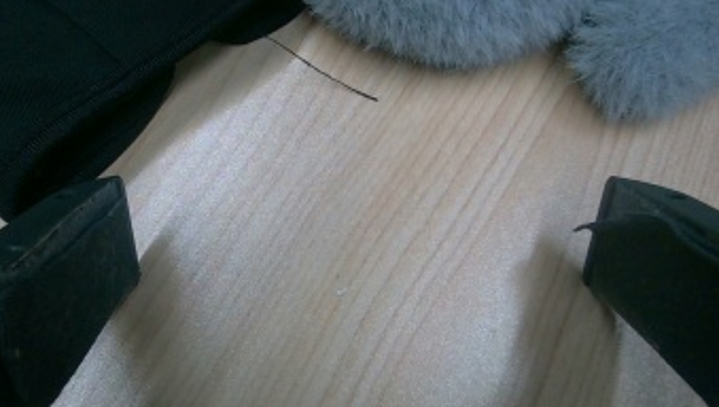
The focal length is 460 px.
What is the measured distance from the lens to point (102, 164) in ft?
0.33

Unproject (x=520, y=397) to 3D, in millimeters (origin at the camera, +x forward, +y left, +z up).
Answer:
(90, -31, -37)

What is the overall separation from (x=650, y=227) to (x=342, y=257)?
0.05 m

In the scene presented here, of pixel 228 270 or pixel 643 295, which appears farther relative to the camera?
pixel 228 270

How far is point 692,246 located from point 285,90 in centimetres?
8.6

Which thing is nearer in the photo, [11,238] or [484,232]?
[11,238]

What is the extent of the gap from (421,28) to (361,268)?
0.06 metres

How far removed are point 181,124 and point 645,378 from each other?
0.367ft

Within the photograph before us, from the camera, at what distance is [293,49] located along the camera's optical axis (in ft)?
0.38

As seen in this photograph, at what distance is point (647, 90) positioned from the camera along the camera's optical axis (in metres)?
0.11

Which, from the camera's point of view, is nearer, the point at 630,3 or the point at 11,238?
the point at 11,238

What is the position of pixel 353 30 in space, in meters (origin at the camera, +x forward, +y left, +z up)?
(0.115, 0.002, 0.043)

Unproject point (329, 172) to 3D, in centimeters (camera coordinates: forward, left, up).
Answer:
(10.5, 0.7, 0.7)

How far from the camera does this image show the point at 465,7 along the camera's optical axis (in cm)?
10.7

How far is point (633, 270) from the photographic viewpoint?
7.3cm

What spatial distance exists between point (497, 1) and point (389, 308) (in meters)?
0.07

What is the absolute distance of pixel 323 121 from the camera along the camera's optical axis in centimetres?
10.9

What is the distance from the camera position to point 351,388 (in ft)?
0.29

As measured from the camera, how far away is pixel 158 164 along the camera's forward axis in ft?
0.34

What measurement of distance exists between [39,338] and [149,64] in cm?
6.3

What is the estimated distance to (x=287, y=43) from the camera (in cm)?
11.7

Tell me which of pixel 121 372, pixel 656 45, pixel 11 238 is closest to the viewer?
pixel 11 238

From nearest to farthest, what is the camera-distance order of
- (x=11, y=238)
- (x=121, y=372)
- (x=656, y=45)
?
(x=11, y=238)
(x=121, y=372)
(x=656, y=45)
